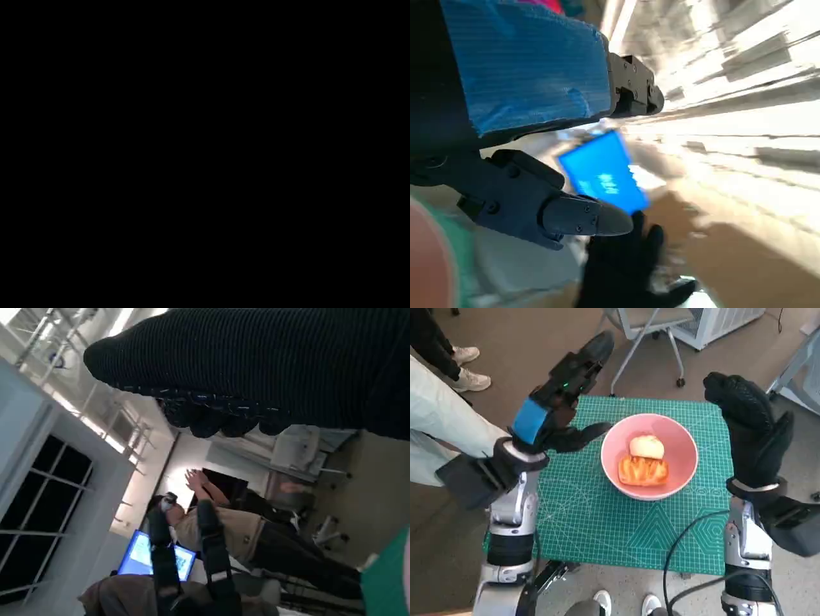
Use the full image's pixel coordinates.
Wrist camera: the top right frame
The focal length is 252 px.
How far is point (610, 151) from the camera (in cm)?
152.6
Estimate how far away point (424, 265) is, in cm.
29.8
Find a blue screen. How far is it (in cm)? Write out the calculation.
Position in the image: (601, 173)
Edge pixels: (574, 190), (629, 167)
Size in the image = √((629 − 574)² + (190 − 167)²) = 60 px
Real size ≈ 37.6 cm
Depth = focal length × real size / size in the image = 252 × 37.6 / 60 = 157.9 cm
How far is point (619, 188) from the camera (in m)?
1.581
